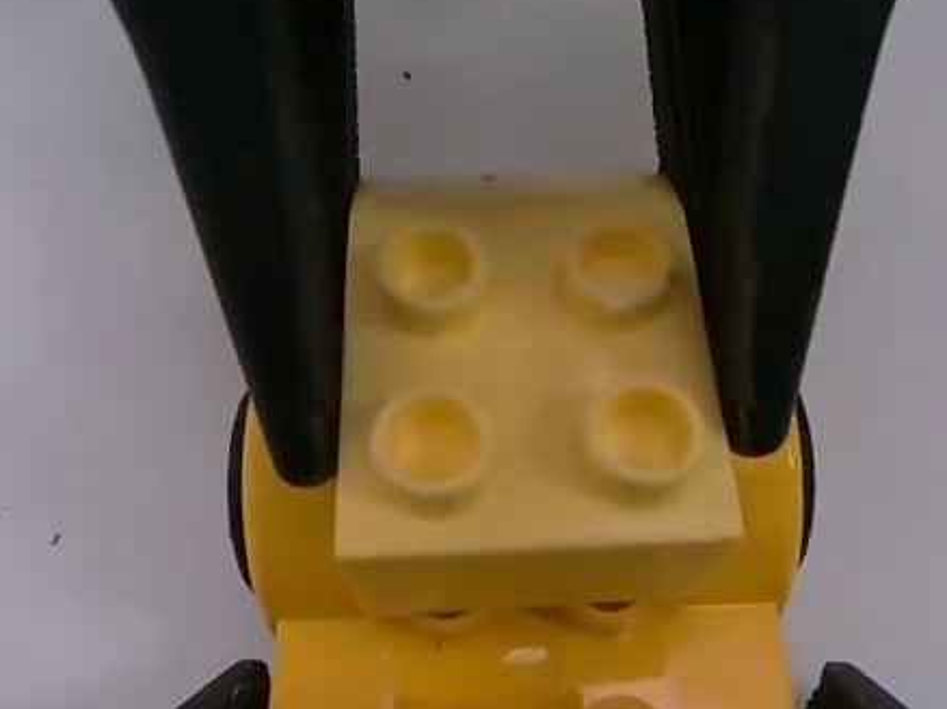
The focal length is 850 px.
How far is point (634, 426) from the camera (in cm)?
7.2
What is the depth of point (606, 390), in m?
0.072
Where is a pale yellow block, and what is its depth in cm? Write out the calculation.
Position in the image: (522, 355)
Edge pixels: (524, 191), (541, 603)
Size in pixels = √((541 - 524)² + (603 - 191)²) = 412 px
True size ≈ 4.0 cm
Depth = focal length · true size / size in pixels = 850 · 4.0 / 412 = 8.3 cm
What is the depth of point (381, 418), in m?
0.070
